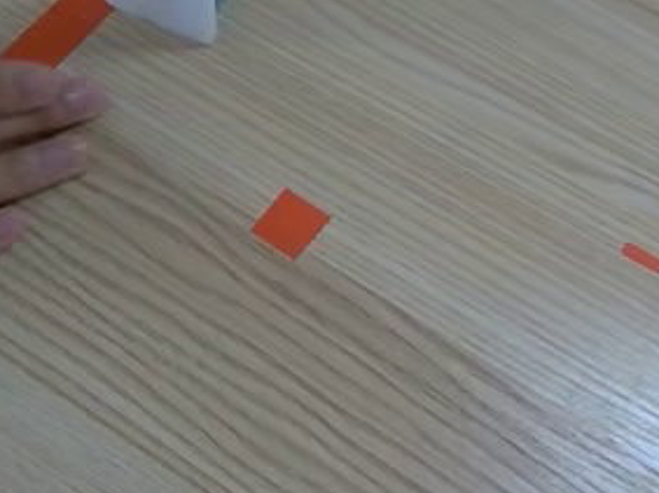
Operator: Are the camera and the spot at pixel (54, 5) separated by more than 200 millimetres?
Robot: yes
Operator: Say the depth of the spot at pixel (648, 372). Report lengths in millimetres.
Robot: approximately 299 millimetres
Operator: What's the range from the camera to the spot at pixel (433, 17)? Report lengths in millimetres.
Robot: approximately 350 millimetres
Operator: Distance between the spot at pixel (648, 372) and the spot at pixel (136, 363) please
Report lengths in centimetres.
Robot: approximately 16.4 centimetres
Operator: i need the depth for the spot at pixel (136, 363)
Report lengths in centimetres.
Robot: approximately 29.8 centimetres
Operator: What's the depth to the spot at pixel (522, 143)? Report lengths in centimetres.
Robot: approximately 33.0 centimetres
